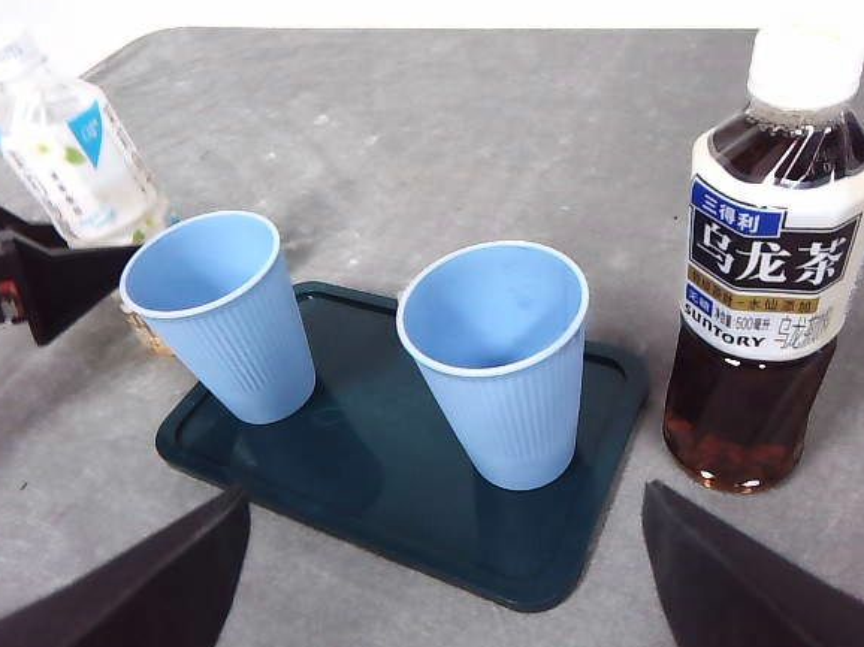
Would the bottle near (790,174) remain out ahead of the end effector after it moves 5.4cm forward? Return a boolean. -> True
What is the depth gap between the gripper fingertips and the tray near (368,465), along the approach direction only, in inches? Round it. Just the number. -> 8
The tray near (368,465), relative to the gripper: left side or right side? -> left
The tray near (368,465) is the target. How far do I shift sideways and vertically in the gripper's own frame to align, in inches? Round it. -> left 2, then down 5
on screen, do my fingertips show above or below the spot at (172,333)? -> Below
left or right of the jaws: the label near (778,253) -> right
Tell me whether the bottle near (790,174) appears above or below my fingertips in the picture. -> Above
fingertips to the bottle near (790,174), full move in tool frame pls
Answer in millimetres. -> right 105, then up 46, then forward 110
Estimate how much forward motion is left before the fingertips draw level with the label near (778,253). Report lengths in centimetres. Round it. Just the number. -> 11
